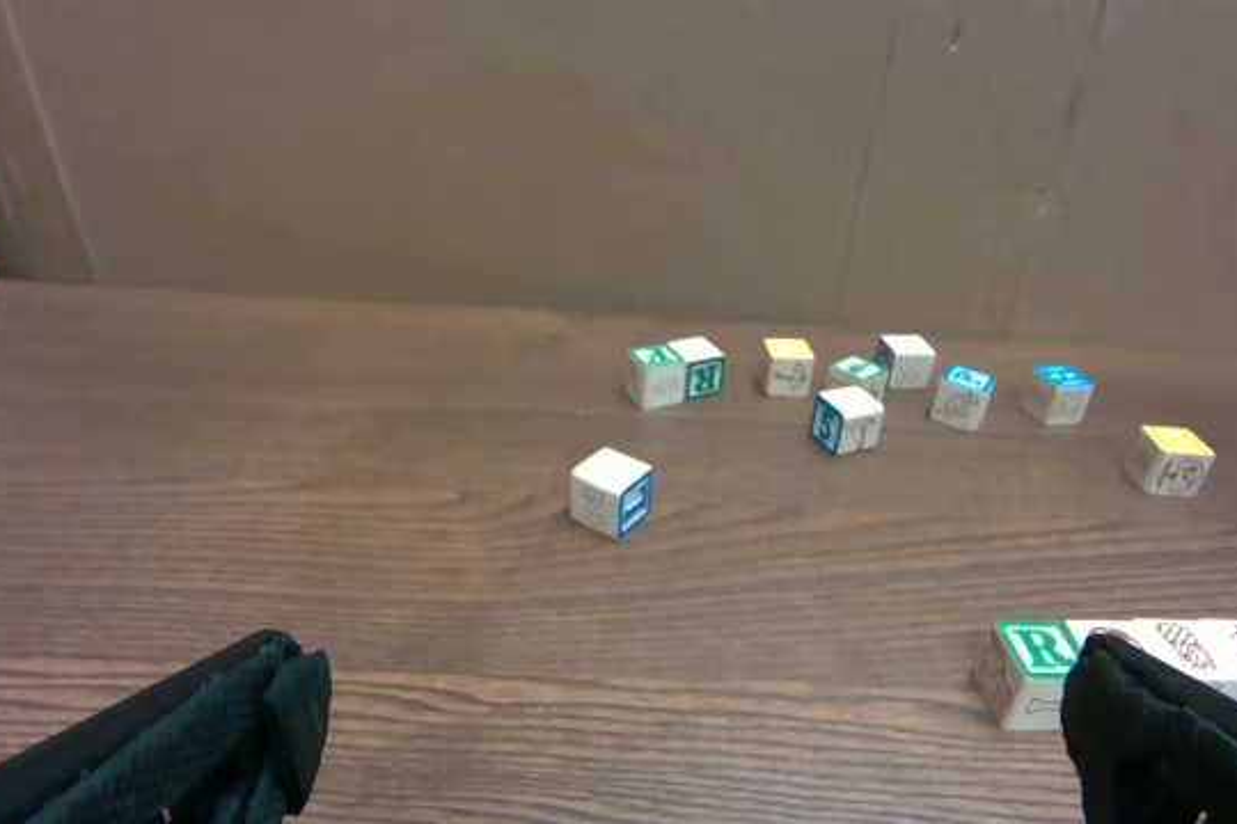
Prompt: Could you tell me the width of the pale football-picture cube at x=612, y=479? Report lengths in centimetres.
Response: 4.5 centimetres.

